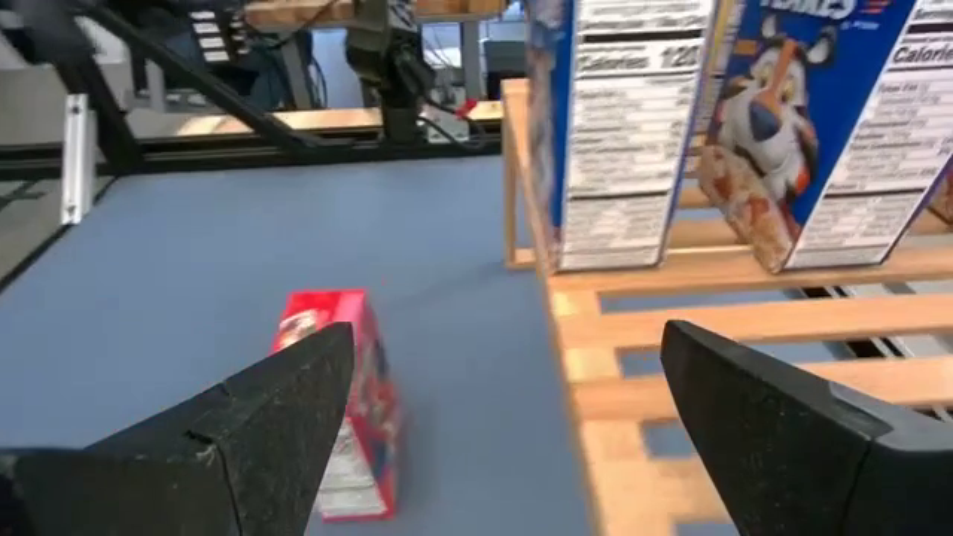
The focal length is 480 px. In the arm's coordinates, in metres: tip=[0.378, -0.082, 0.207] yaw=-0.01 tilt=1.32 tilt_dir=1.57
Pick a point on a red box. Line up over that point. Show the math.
Red box: at (359, 484)
Spot straight below the gripper: below the picture
Error right in the picture ≈ -0.073 m
Error up in the picture ≈ 0.059 m
Picture right, in the arm's axes = (cos(yaw), sin(yaw)) = (cos(-0.01), sin(-0.01)) = (1.000, -0.010)
Picture up, in the arm's axes = (-sin(yaw), cos(yaw)) = (0.010, 1.000)
Move = error right · picture right + error up · picture up = -0.073 · (1.000, -0.010) + 0.059 · (0.010, 1.000) = (-0.072, 0.060) m
New position = tip + move = (0.378, -0.082) + (-0.072, 0.060) = (0.306, -0.022) m
Length of the move = √((-0.072)² + 0.060²) = 0.094 m
Lined up before the move (within 0.02 m)? 0.094 ≥ 0.02, so no
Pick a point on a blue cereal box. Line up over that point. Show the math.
Blue cereal box: at (828, 148)
Spot straight below the gripper: below the picture
Error right in the picture ≈ 0.101 m
Error up in the picture ≈ 0.065 m
Picture right, in the arm's axes = (cos(yaw), sin(yaw)) = (cos(-0.01), sin(-0.01)) = (1.000, -0.010)
Picture up, in the arm's axes = (-sin(yaw), cos(yaw)) = (0.010, 1.000)
Move = error right · picture right + error up · picture up = 0.101 · (1.000, -0.010) + 0.065 · (0.010, 1.000) = (0.102, 0.064) m
New position = tip + move = (0.378, -0.082) + (0.102, 0.064) = (0.480, -0.018) m
Length of the move = √(0.102² + 0.064²) = 0.120 m
Lined up before the move (within 0.02 m)? 0.120 ≥ 0.02, so no
